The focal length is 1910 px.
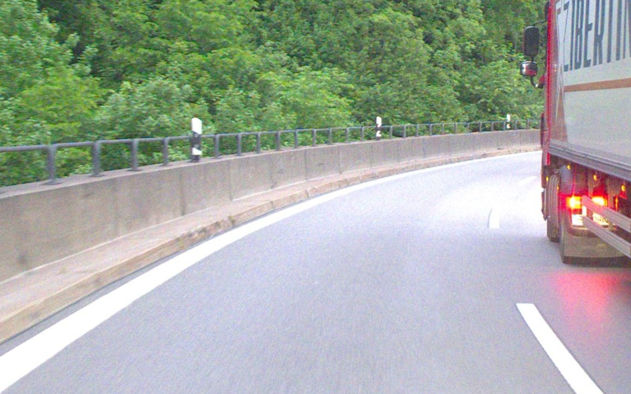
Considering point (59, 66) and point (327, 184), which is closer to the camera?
point (327, 184)

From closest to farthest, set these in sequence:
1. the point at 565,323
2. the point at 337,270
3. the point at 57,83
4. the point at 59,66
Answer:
the point at 565,323, the point at 337,270, the point at 57,83, the point at 59,66

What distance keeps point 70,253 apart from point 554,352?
681 centimetres

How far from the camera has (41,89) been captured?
235 feet

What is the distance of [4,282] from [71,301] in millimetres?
989

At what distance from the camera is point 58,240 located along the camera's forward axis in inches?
697

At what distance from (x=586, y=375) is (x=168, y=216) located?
13.0m

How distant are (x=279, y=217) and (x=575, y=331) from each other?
1530cm

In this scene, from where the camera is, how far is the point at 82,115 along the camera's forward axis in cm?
6993

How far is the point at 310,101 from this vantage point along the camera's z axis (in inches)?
3091

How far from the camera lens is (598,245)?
764 inches

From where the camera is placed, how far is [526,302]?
1650 centimetres

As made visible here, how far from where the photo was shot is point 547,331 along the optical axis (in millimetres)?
14147

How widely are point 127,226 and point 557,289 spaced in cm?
579

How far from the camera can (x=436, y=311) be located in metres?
15.5

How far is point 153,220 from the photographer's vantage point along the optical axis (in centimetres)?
2304

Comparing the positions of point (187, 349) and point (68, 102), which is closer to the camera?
point (187, 349)

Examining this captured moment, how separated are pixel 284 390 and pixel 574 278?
8824mm

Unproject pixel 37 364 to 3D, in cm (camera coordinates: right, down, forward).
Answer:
(-170, 102, 1172)

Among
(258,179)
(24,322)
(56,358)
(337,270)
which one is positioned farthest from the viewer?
(258,179)

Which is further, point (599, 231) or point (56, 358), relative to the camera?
point (599, 231)

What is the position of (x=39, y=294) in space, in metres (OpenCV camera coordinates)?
(-2.16, 0.76, 15.10)

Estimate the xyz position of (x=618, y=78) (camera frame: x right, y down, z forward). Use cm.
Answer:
(264, -103, 1659)
